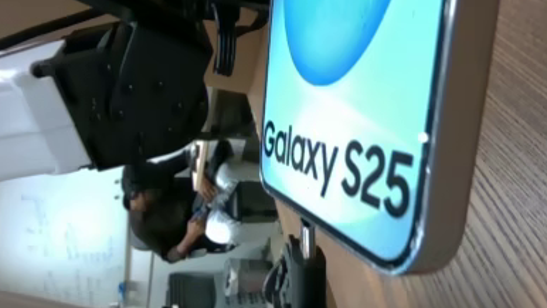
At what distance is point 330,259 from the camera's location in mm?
428

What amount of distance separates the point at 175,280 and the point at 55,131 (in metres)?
3.359

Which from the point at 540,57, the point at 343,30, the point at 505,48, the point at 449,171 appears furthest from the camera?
the point at 505,48

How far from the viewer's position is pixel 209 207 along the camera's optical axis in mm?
2616

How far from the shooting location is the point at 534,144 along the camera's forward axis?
0.208m

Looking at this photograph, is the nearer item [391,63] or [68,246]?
[391,63]

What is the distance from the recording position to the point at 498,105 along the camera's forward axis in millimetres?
235

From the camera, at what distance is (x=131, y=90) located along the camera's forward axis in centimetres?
22.2

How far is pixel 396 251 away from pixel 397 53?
0.027 meters

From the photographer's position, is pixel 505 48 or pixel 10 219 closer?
pixel 505 48

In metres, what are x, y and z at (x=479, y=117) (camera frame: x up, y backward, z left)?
(0.005, -0.055, -0.026)

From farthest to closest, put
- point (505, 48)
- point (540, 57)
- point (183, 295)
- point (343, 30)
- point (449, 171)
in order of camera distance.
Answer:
point (183, 295) → point (505, 48) → point (540, 57) → point (343, 30) → point (449, 171)

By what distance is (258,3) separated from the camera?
13.3cm

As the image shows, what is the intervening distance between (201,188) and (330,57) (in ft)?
8.418

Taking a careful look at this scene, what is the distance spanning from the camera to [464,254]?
9.82 inches

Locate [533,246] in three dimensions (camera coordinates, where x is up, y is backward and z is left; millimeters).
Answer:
(-43, -203, -122)

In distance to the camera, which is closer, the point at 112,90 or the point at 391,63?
the point at 391,63

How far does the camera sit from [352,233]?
0.232 ft

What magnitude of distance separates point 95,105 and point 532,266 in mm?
218

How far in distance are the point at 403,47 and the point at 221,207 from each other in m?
2.565

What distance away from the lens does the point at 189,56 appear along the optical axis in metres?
0.218

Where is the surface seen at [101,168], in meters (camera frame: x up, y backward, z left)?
(-0.008, -0.240, 0.086)
